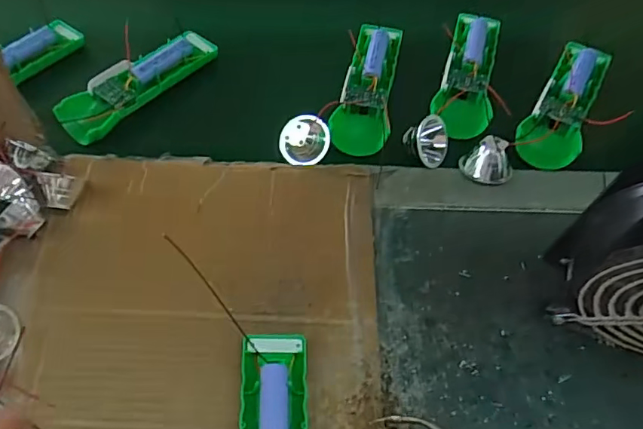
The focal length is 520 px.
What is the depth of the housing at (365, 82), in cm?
47.3
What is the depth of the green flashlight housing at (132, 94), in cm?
47.9
